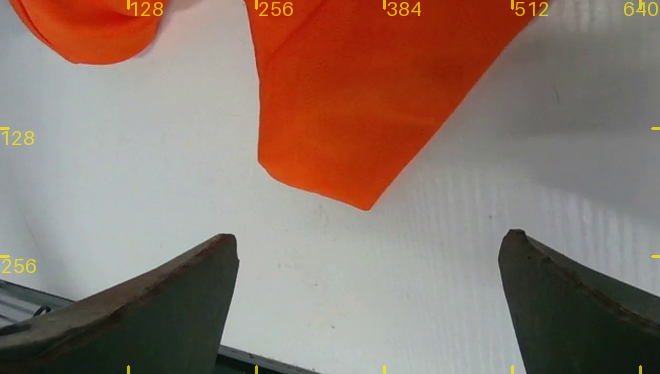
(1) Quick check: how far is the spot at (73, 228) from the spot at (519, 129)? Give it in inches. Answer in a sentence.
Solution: A straight line from the spot at (73, 228) to the spot at (519, 129) would be 16 inches long.
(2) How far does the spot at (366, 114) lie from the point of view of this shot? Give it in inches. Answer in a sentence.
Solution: The image puts the spot at (366, 114) at a depth of 7 inches.
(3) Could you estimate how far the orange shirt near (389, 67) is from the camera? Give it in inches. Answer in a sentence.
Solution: The range from the camera to the orange shirt near (389, 67) is 7 inches.
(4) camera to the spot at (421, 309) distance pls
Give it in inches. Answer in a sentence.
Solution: Looking through the camera, the spot at (421, 309) is about 9 inches away.
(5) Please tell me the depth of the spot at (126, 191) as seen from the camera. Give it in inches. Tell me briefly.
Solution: The spot at (126, 191) sits 14 inches from the camera.
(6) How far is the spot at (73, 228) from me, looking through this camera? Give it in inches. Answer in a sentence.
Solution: Relative to the camera, the spot at (73, 228) sits at a depth of 17 inches.
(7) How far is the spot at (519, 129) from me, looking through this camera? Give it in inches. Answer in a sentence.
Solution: From where the picture was taken, the spot at (519, 129) is about 7 inches away.
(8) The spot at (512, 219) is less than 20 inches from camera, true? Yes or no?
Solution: Yes
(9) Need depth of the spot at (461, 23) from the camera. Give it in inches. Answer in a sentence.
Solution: In camera coordinates, the spot at (461, 23) has a depth of 6 inches.
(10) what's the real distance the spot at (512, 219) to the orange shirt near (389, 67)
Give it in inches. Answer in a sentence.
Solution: A straight line from the spot at (512, 219) to the orange shirt near (389, 67) would be 3 inches long.
